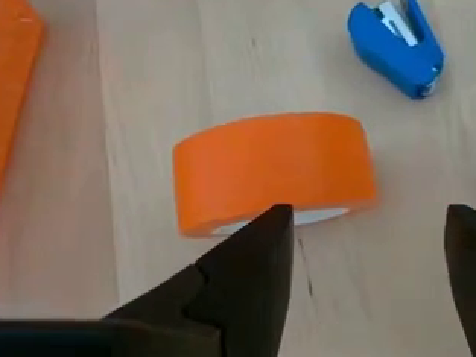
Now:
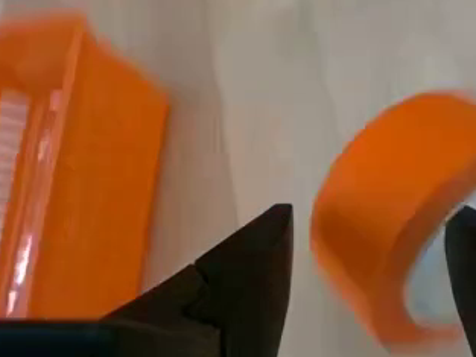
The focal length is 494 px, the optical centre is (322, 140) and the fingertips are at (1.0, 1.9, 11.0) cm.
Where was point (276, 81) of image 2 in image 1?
[153, 18]
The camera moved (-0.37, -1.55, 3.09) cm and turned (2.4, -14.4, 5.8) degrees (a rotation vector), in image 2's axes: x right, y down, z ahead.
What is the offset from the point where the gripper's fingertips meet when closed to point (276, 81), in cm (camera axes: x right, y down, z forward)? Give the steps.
In image 1: (153, 18)
Lens distortion: small
Corrected for the turn = (153, 18) rotated by (-2.4, 14.4, -5.8) degrees = (274, 56)
Shift in y = 56 - 81 = -25 px
Pixels from centre = 56 - 140 = -84 px
Depth = (focal length * move down - pixels from centre * move ahead) / shift = (494 * (-1.55) - (-84) * 3.09) / (-25) = (-765.7 - (-259.56)) / (-25) = -506.14 / (-25) = 20.2 cm
Right of the camera = (x - centre x) * depth / focal length = (276 - 322) * 20.2 / 494 = -1.9 cm
Down from the camera = (y - centre y) * depth / focal length = (81 - 140) * 20.2 / 494 = -2.4 cm
From the fingertips = (right, down, depth) - fingertips = (-1.9, -2.4, 20.2) - (1.0, 1.9, 11.0) = (-2.9, -4.3, 9.2) cm
Is that point where the fingertips would close? no
